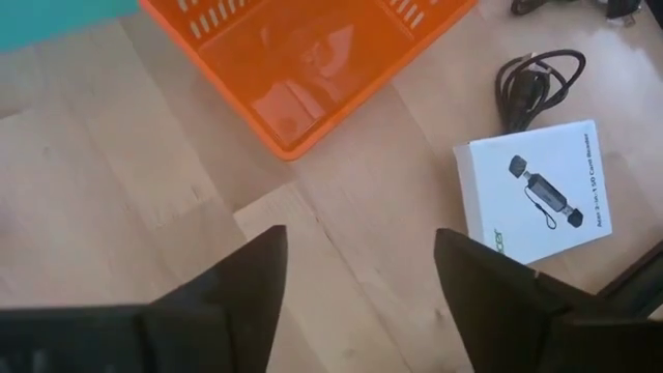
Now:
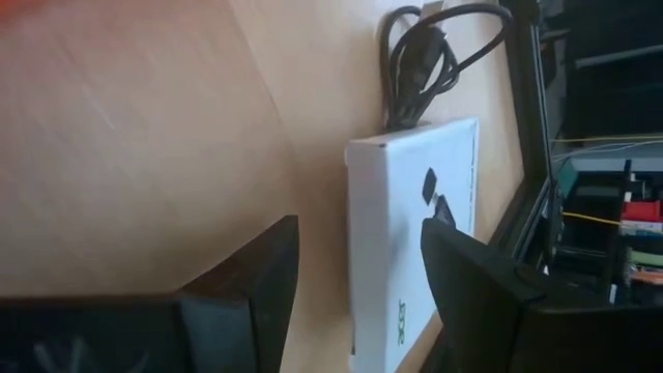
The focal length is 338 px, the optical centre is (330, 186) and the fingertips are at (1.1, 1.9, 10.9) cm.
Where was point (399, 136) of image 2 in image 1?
[491, 140]
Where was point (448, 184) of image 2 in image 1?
[543, 166]
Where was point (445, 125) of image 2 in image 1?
[546, 128]
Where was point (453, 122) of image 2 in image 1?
[557, 125]
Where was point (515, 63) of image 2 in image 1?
out of view
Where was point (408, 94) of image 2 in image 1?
[514, 114]
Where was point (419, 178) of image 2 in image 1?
[504, 162]
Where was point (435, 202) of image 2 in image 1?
[528, 177]
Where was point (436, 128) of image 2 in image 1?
[532, 130]
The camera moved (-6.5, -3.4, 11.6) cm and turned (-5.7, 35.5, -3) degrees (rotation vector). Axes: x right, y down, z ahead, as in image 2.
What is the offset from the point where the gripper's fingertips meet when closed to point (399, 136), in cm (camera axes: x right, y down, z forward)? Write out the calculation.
In image 1: (491, 140)
Lens distortion: small
Corrected for the turn = (491, 140) rotated by (5.7, -35.5, 3) degrees = (274, 112)
Shift in x = 274 - 399 = -125 px
Pixels from centre = 274 - 330 = -56 px
Depth = (focal length × move right - pixels from centre × move ahead) / shift = (338 × (-6.5) - (-56) × 11.6) / (-125) = (-2197 - (-649.6)) / (-125) = -1547.4 / (-125) = 12.4 cm
Right of the camera = (x - centre x) × depth / focal length = (399 - 330) × 12.4 / 338 = 2.5 cm
Down from the camera = (y - centre y) × depth / focal length = (136 - 186) × 12.4 / 338 = -1.8 cm
Offset = (right, down, depth) - fingertips = (2.5, -1.8, 12.4) - (1.1, 1.9, 10.9) = (1.4, -3.7, 1.5) cm
Is that point where the fingertips would close? no
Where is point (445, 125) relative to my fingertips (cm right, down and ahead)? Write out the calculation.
In image 1: (546, 128)
Lens distortion: small
Corrected for the turn = (546, 128) rotated by (5.7, -35.5, 3) degrees = (317, 109)
Shift in x = 317 - 445 = -128 px
Pixels from centre = 317 - 330 = -13 px
Depth = (focal length × move right - pixels from centre × move ahead) / shift = (338 × (-6.5) - (-13) × 11.6) / (-128) = (-2197 - (-150.8)) / (-128) = -2046.2 / (-128) = 16.0 cm
Right of the camera = (x - centre x) × depth / focal length = (445 - 330) × 16.0 / 338 = 5.4 cm
Down from the camera = (y - centre y) × depth / focal length = (125 - 186) × 16.0 / 338 = -2.9 cm
Offset = (right, down, depth) - fingertips = (5.4, -2.9, 16.0) - (1.1, 1.9, 10.9) = (4.3, -4.8, 5.1) cm
Is that point where the fingertips would close? no
